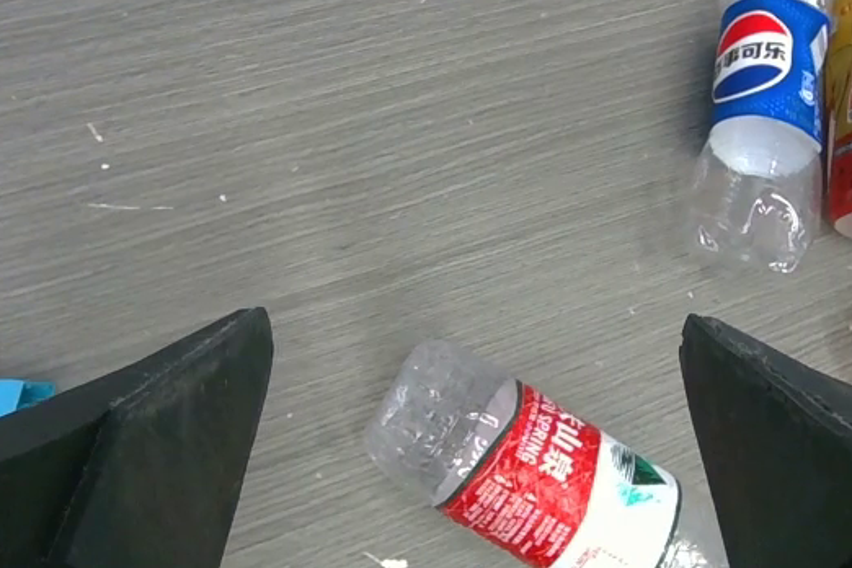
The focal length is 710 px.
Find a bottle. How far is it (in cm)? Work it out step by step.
Pixel: (498, 457)
Edge pixels: (529, 566), (607, 436)
Apparent size = √((607 − 529)² + (566 − 436)²) = 152 px
Physical size ≈ 6.1 cm
Distance from the camera = focal length × physical size / apparent size = 710 × 6.1 / 152 = 28.5 cm
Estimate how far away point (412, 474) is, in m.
0.280
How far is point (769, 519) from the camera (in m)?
0.103
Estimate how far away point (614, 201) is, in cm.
37.4
